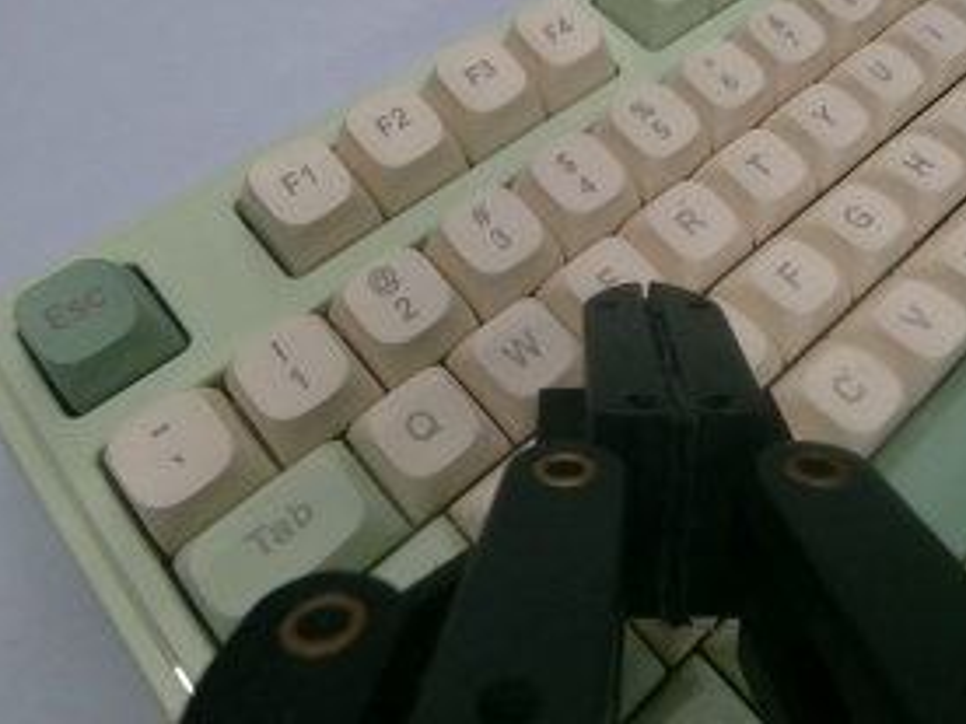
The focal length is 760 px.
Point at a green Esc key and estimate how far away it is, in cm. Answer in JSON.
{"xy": [96, 330], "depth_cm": 11.0}
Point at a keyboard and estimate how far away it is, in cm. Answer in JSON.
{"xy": [904, 113], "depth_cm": 15.1}
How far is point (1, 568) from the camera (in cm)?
12.9
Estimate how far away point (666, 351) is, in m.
0.086
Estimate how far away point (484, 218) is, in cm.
12.6
